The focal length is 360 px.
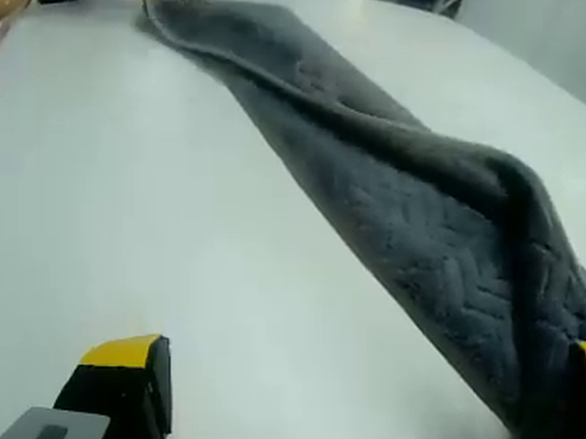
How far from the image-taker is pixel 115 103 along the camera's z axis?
0.837 ft

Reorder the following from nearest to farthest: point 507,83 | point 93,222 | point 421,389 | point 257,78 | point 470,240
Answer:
point 421,389
point 93,222
point 470,240
point 257,78
point 507,83

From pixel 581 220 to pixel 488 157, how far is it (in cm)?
16.8

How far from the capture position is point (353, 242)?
0.665 feet

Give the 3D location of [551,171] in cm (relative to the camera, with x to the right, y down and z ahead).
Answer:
(29.6, -5.0, 33.2)

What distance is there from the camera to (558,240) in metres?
0.169

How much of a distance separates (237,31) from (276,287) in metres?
0.322

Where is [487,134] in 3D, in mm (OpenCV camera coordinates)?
(219, -95, 355)

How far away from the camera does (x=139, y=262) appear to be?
0.546ft

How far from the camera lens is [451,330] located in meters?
0.165

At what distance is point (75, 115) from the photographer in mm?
233

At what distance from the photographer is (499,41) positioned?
2104 millimetres

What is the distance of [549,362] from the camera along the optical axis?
0.134 metres

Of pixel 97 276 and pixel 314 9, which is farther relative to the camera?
pixel 314 9

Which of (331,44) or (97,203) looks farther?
(331,44)

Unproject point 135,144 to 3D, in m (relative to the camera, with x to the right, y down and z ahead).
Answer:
(-0.110, -0.048, 0.226)

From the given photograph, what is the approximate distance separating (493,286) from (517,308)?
0.065 feet

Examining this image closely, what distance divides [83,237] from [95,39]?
0.302 metres

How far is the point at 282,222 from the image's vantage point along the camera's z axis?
0.206m

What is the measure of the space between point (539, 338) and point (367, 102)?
0.846 ft

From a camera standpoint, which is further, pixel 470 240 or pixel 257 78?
pixel 257 78

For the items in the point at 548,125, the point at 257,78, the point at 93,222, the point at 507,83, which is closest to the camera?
the point at 93,222

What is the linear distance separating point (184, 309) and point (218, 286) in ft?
0.069
